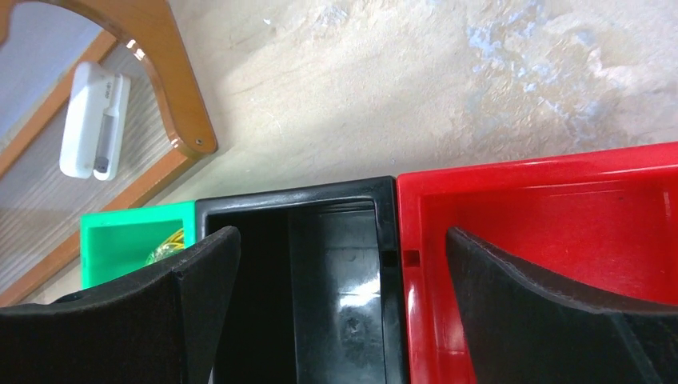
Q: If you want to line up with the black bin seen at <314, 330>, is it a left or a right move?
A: left
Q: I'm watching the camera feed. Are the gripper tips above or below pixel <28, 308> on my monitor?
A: above
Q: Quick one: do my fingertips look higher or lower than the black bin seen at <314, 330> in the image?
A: higher
